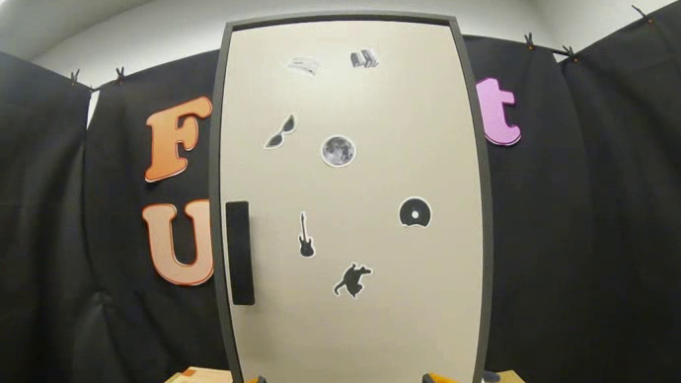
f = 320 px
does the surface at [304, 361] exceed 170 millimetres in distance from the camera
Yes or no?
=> yes
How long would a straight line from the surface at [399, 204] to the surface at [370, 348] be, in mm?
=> 209
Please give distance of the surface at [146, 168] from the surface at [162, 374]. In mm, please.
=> 785
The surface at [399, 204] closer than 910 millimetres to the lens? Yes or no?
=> yes
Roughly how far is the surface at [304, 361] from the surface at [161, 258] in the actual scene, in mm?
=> 724
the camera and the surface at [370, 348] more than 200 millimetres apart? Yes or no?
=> yes
